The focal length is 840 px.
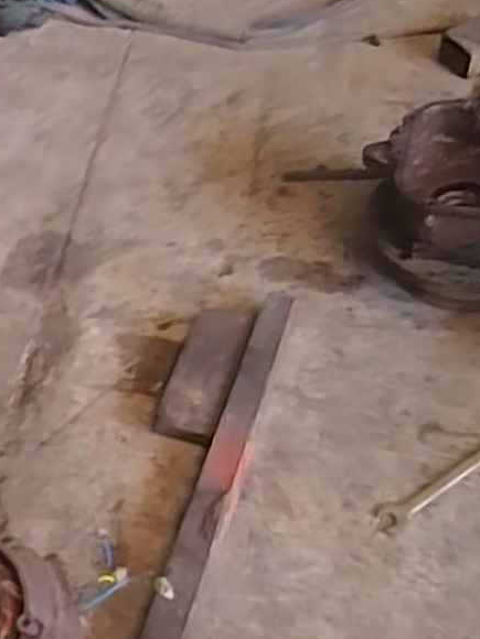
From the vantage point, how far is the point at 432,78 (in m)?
1.738

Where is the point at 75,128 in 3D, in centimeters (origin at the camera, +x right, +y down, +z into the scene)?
(-32.6, -38.0, 165.9)

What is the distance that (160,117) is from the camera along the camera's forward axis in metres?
1.711

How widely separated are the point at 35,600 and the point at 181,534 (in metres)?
0.313

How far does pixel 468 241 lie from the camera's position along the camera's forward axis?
1253mm

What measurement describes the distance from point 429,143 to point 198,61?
654 mm

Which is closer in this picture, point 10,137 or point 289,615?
point 289,615

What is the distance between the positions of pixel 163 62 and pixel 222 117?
0.318 metres

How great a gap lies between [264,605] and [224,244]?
0.642 meters

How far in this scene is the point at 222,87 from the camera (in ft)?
5.938

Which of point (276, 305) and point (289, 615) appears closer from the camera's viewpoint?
point (289, 615)

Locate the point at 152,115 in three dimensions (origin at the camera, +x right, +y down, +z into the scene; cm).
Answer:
(-17.9, -42.2, 171.7)

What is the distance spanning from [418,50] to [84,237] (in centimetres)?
84.9

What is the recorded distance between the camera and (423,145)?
140.3 cm

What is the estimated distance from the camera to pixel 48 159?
160.1cm

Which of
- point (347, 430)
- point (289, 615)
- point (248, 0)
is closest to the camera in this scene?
point (289, 615)

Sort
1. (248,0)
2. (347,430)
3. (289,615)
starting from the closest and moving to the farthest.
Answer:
1. (289,615)
2. (347,430)
3. (248,0)

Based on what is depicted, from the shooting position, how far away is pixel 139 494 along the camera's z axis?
1192 mm

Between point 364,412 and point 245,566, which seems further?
point 364,412

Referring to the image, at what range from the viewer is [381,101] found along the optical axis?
67.03 inches

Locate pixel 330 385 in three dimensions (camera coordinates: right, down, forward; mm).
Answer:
(140, 101, 1287)

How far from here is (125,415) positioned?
1.267 m

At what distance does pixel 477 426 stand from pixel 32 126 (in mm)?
1041
